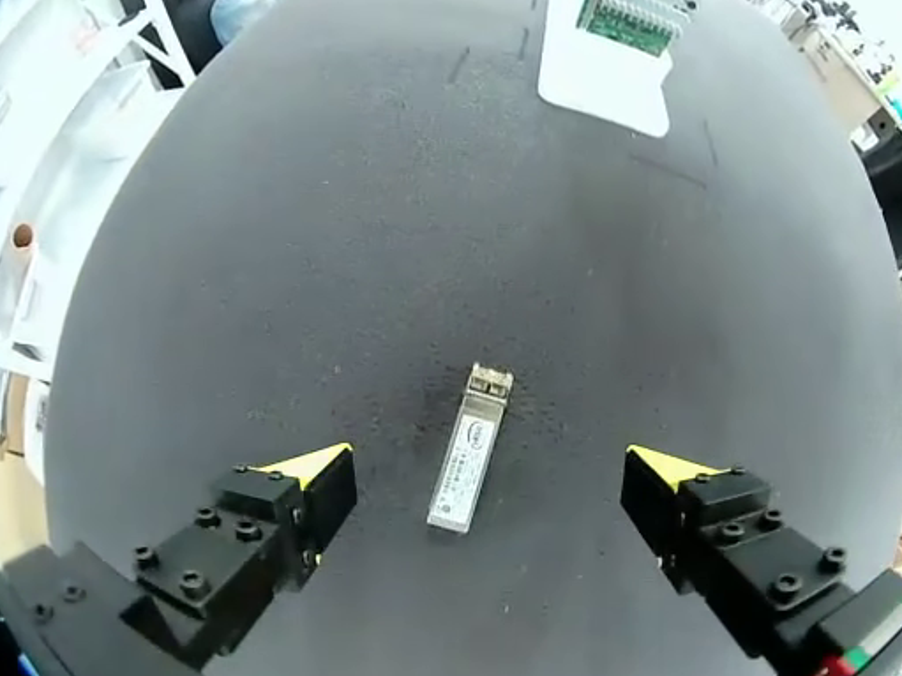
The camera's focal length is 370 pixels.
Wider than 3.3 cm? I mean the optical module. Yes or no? no
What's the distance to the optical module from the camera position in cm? That's 11 cm.
